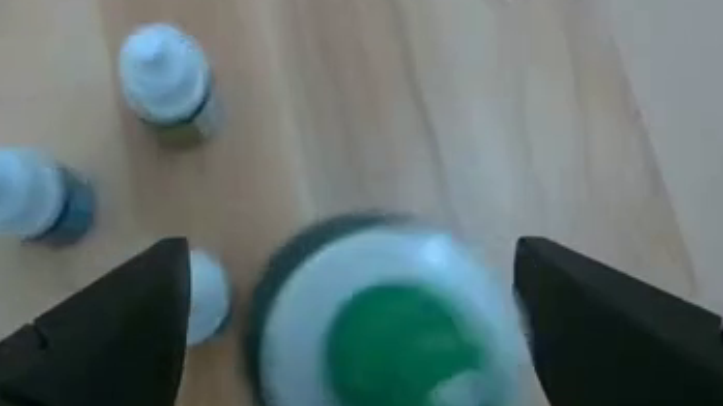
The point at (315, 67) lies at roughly 173 millimetres from the camera.
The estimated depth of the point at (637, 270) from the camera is 176 millimetres.
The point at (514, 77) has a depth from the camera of 179 millimetres.
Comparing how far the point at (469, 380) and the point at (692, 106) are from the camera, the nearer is the point at (469, 380).
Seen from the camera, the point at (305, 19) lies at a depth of 174 millimetres.
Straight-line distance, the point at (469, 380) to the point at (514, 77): 128 millimetres.
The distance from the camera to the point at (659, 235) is 178 millimetres.
